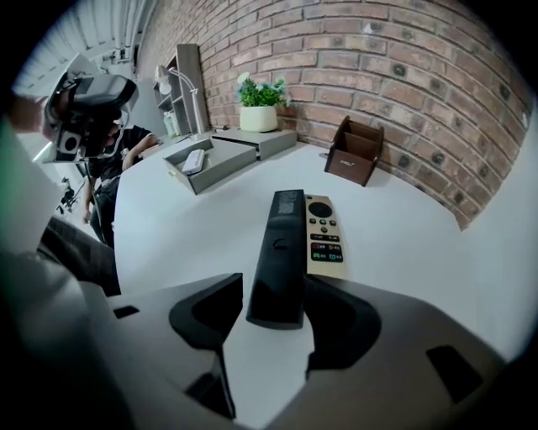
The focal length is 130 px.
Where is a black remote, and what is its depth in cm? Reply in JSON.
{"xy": [279, 253], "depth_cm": 11.7}
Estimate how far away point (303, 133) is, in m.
0.418
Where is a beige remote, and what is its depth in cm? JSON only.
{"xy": [324, 238], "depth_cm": 14.0}
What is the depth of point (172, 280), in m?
0.123
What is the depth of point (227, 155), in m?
0.348
